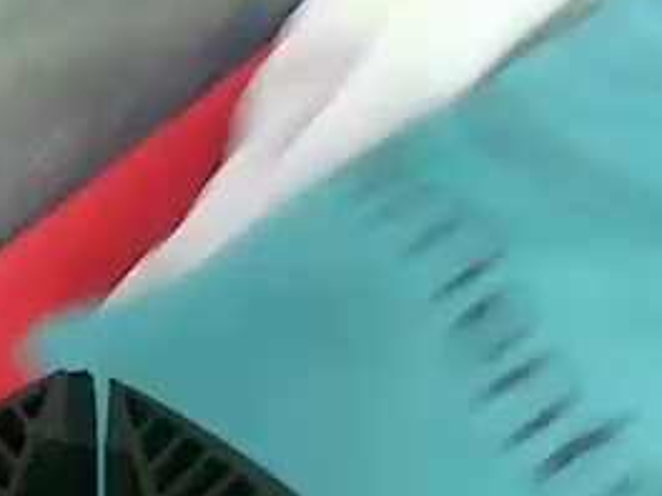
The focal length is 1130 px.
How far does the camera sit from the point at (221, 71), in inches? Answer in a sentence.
In camera coordinates, the point at (221, 71) has a depth of 10 in.
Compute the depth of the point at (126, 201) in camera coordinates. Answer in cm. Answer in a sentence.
The z-distance from the camera to the point at (126, 201) is 22 cm.
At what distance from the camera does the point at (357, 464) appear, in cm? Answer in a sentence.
In this image, the depth of the point at (357, 464) is roughly 18 cm.
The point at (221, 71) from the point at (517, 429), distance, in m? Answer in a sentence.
The point at (517, 429) lies at a distance from the point at (221, 71) of about 0.11 m.
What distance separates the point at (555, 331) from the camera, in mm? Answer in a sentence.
The point at (555, 331) is at a depth of 188 mm.
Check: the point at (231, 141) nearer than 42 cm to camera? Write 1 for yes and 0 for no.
1
